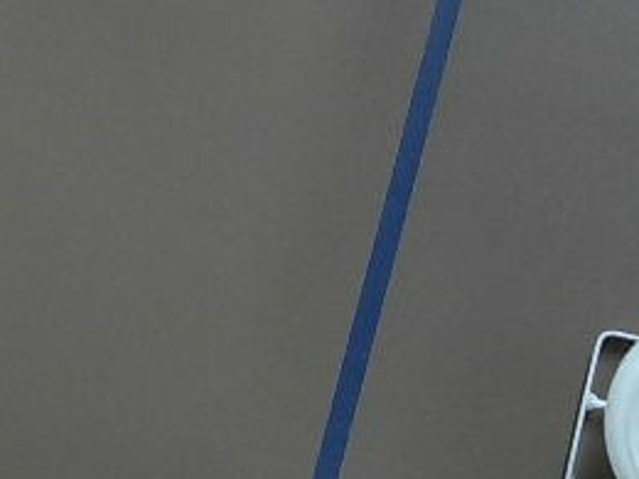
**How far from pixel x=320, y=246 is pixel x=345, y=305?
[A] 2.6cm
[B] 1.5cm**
A

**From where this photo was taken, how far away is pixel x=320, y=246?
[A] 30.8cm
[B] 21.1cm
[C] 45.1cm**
C

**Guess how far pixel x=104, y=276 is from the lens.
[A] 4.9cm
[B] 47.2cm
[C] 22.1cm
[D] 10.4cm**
B

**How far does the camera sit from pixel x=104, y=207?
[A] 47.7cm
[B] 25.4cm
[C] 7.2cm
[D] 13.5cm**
A

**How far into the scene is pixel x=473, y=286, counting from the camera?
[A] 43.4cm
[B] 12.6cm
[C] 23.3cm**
A

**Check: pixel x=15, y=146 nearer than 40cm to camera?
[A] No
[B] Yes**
A

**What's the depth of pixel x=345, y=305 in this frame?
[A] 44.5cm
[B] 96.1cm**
A

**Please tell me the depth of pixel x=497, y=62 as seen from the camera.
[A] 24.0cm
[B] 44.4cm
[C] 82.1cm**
B

